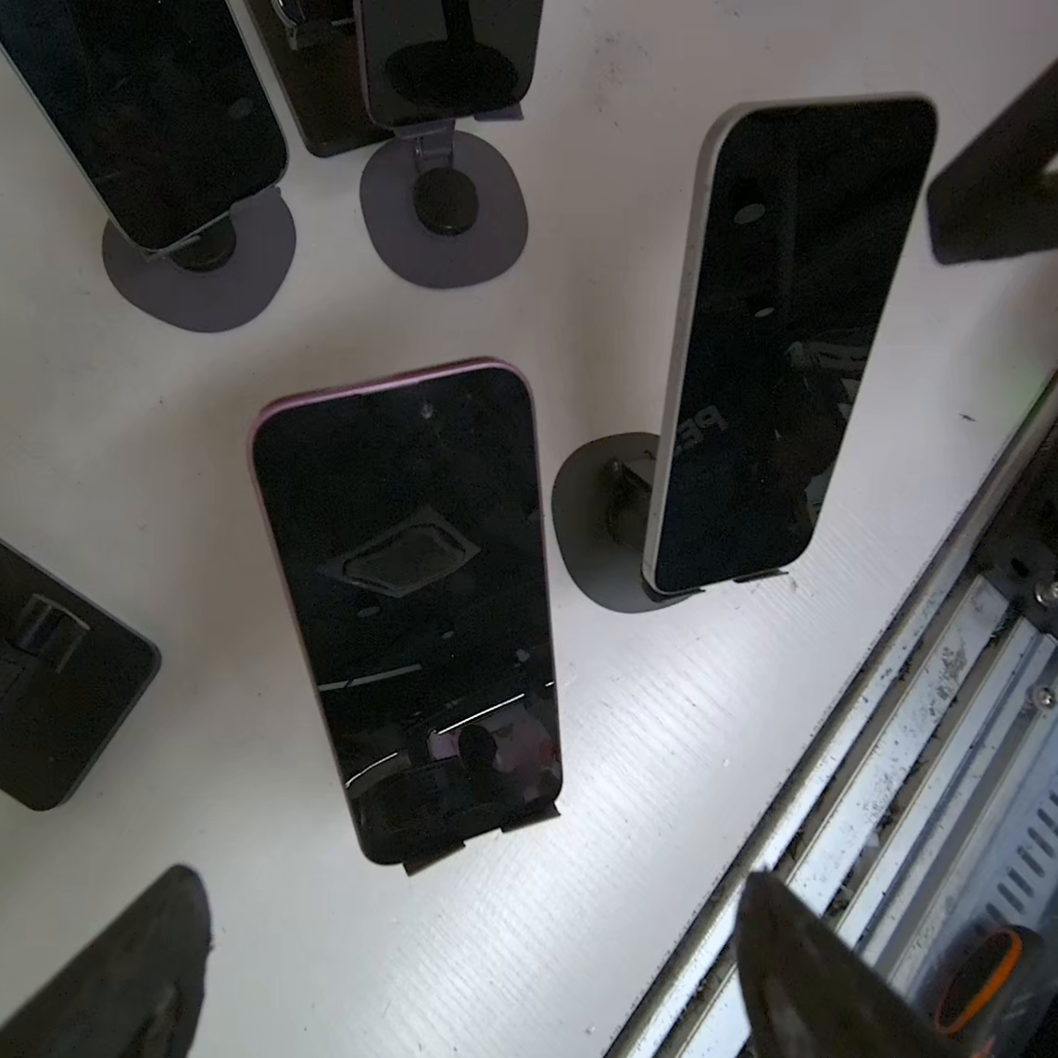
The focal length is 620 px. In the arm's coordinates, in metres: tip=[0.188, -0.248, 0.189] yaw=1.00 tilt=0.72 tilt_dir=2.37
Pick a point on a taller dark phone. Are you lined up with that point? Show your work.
Taller dark phone: at (447, 56)
Where the gripper would land if lowered vertically: (417, 804)
Error right in the image ≈ 0.006 m
Error up in the image ≈ 0.255 m
Image right, in the arm's axes = (cos(yaw), sin(yaw)) = (cos(1.00), sin(1.00)) = (0.540, 0.841)
Image up, in the arm's axes = (-sin(yaw), cos(yaw)) = (-0.841, 0.540)
Move = error right × image right + error up × image up = 0.006 × (0.540, 0.841) + 0.255 × (-0.841, 0.540) = (-0.211, 0.143) m
New position = tip + move = (0.188, -0.248) + (-0.211, 0.143) = (-0.023, -0.105) m
Distance to move = √((-0.211)² + 0.143²) = 0.255 m
Lined up (within 0.02 m)? 0.255 ≥ 0.02, so no
